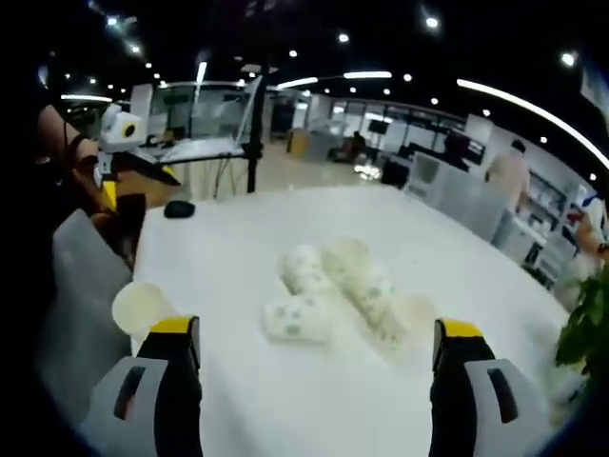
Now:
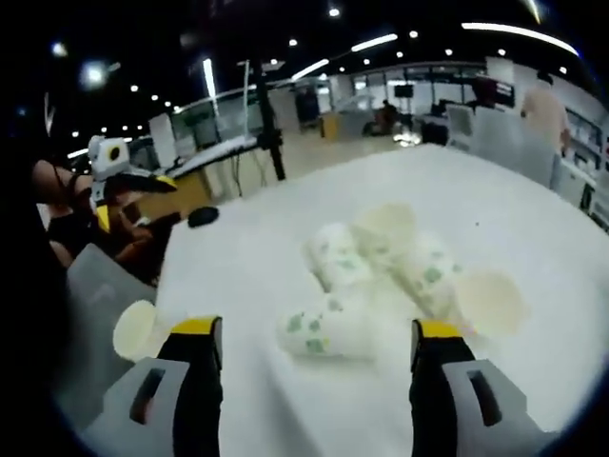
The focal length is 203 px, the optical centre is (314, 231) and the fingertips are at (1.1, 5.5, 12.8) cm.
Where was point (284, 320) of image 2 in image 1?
[269, 309]
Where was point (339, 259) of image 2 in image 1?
[310, 271]
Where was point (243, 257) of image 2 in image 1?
[220, 257]
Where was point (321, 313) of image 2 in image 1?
[300, 307]
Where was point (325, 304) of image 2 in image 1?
[302, 301]
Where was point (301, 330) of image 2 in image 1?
[285, 317]
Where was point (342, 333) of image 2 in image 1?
[314, 322]
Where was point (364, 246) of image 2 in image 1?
[328, 265]
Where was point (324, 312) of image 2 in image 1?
[303, 306]
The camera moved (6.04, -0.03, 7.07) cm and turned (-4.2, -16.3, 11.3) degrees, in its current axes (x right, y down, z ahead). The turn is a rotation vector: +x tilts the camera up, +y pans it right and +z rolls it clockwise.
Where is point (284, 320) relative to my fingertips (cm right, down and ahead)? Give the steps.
Same point in image 1: (269, 309)
Lens distortion: small
Without the rotation = (269, 309) rotated by (4.2, 16.3, -11.3) degrees = (342, 293)
Disparity in x = 342 − 284 = 58 px
Pixels from centre = 342 − 314 = 28 px
Depth = (focal length × move right − pixels from centre × move ahead) ÷ disparity = (203 × 6.04 − 28 × 7.07) ÷ 58 = (1226.12 − 197.96) ÷ 58 = 1028.16 ÷ 58 = 17.7 cm
Right of the camera ≈ -2.8 cm
Down from the camera ≈ 8.4 cm
From the fingertips = (right, down, depth) − fingertips = (-2.8, 8.4, 17.7) − (1.1, 5.5, 12.8) = (-3.9, 2.9, 4.9) cm
Between the fingers? no
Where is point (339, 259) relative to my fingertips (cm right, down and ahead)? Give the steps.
Same point in image 1: (310, 271)
Lens distortion: small
Without the rotation = (310, 271) rotated by (4.2, 16.3, -11.3) degrees = (375, 251)
Disparity in x = 375 − 339 = 36 px
Pixels from centre = 375 − 314 = 61 px
Depth = (focal length × move right − pixels from centre × move ahead) ÷ disparity = (203 × 6.04 − 61 × 7.07) ÷ 36 = (1226.12 − 431.27) ÷ 36 = 794.85 ÷ 36 = 22.1 cm
Right of the camera = (x − centre x) × depth ÷ focal length = (339 − 314) × 22.1 ÷ 203 = 2.7 cm
Down from the camera = (y − centre y) × depth ÷ focal length = (259 − 231) × 22.1 ÷ 203 = 3.0 cm
From the fingertips = (right, down, depth) − fingertips = (2.7, 3.0, 22.1) − (1.1, 5.5, 12.8) = (1.6, -2.5, 9.3) cm
Between the fingers? no
